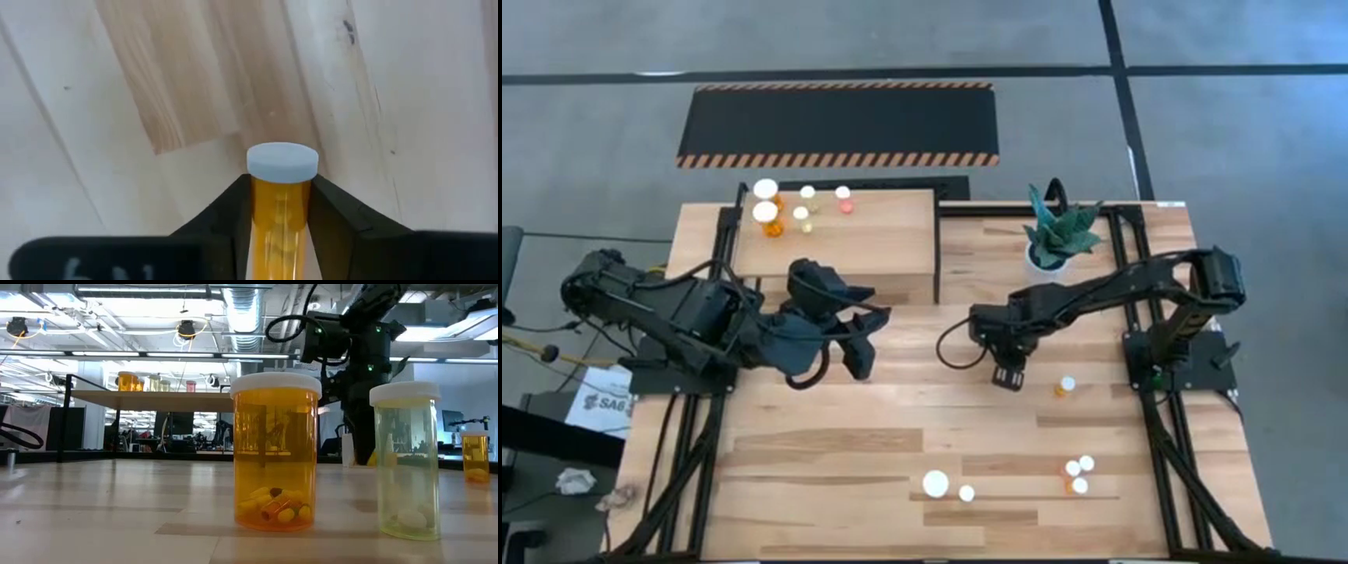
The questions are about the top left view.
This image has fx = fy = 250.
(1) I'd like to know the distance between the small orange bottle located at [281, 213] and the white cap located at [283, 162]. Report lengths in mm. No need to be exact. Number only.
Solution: 19
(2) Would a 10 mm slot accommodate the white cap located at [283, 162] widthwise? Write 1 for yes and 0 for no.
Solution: 0
